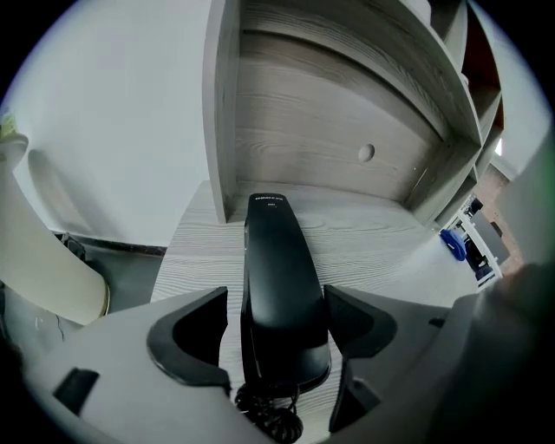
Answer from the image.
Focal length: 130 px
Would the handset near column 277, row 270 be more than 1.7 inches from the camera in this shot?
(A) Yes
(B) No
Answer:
A
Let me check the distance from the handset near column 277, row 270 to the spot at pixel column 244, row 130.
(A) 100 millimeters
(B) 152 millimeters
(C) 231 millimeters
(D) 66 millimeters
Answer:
C
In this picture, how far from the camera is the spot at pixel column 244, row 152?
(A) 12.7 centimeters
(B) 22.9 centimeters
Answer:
B
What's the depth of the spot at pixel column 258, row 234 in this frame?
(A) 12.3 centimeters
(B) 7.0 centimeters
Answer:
A
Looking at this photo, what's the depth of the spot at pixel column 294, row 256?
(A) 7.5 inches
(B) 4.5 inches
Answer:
B
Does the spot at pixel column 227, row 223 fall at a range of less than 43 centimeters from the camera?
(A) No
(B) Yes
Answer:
B
